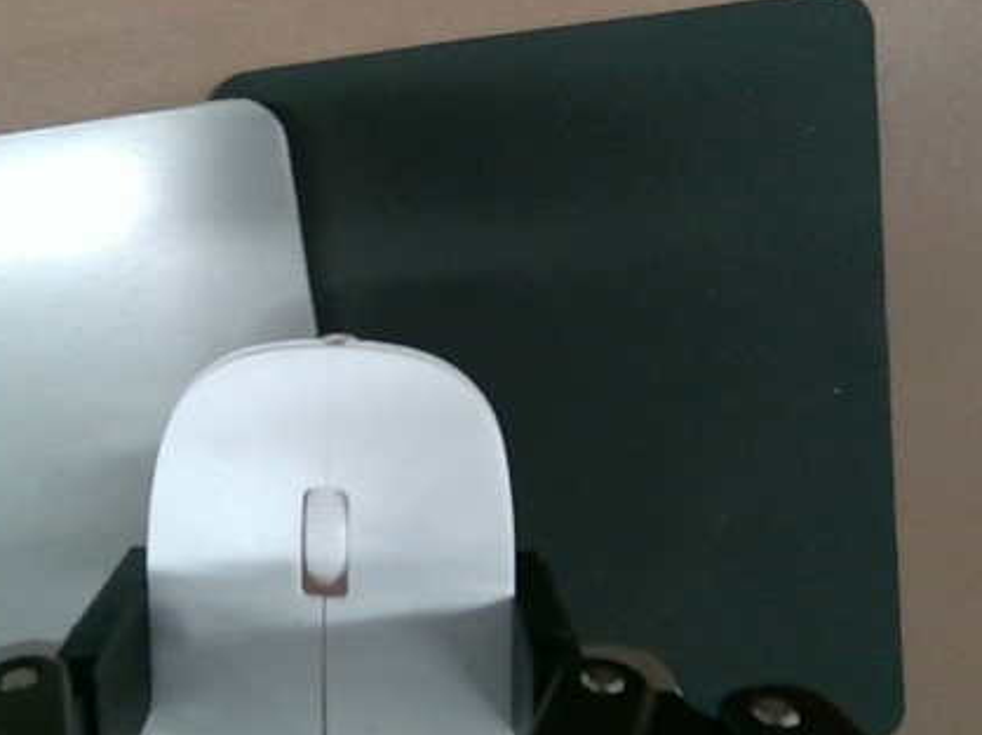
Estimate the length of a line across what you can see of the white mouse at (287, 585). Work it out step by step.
True size: about 5.4 cm
Edges: (149, 585), (513, 585)
Size in the image = 513 - 149 = 364 px
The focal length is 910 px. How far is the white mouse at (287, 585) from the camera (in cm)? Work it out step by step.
Distance = focal length * true size / size in the image = 910 * 5.4 / 364 = 13.5 cm
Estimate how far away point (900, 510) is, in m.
0.244
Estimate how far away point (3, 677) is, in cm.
11.4
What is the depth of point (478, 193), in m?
0.218
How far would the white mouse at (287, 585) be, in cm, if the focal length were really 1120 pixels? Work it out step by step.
Distance = focal length * true size / size in the image = 1120 * 5.4 / 364 = 16.6 cm
